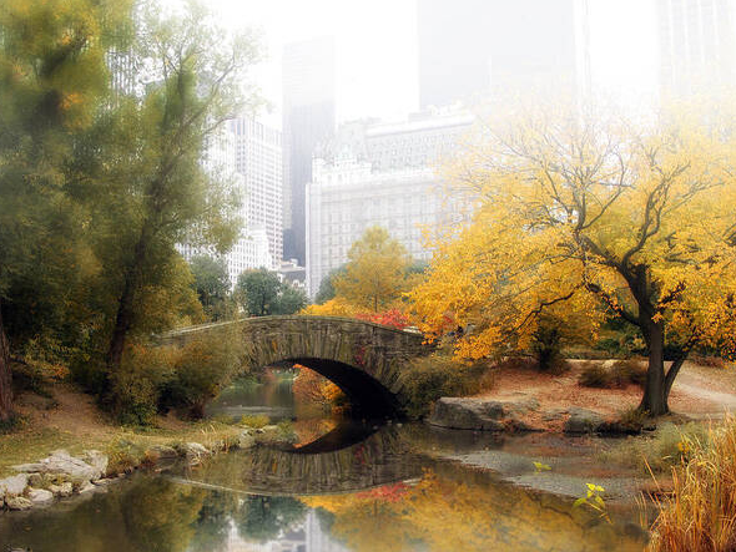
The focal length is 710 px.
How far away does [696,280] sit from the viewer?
13.1 meters

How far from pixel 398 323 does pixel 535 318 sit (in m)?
9.43

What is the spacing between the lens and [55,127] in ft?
38.6

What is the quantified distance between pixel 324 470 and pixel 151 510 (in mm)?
3916

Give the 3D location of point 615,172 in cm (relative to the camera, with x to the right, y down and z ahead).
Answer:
(493, -206, 1418)

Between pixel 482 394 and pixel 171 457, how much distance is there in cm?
932

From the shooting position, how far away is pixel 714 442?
588 centimetres

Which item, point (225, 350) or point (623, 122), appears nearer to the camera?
point (623, 122)

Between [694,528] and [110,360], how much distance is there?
12.8 metres

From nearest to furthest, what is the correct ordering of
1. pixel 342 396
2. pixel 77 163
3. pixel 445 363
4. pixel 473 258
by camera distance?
pixel 77 163 < pixel 473 258 < pixel 445 363 < pixel 342 396

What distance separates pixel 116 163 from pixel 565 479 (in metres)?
10.0

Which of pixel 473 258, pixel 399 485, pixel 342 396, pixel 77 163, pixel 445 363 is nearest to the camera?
pixel 399 485

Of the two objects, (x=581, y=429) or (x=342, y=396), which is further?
(x=342, y=396)

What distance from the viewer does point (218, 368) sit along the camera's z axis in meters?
16.3

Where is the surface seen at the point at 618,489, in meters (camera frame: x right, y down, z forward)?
(3.09, 2.63, 8.79)

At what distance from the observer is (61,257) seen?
12.6 m

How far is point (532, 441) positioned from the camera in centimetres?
1468

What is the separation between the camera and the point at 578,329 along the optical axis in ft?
66.6

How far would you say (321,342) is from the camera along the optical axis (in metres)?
19.8

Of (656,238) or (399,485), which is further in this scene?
(656,238)

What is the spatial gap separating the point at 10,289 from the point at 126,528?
21.8 ft

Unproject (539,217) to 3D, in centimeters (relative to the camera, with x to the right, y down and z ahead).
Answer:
(353, -121, 1467)

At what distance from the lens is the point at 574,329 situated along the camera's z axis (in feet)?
66.4
